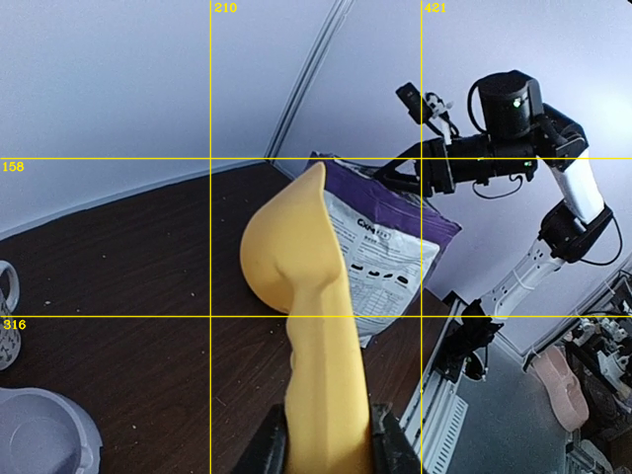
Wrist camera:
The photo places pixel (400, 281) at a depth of 19 in.
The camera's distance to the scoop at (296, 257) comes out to 5 in.
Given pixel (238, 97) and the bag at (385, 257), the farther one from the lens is pixel (238, 97).
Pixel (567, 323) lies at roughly 29 in from the camera.
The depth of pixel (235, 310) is 22 in.
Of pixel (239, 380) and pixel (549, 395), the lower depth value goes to pixel (239, 380).
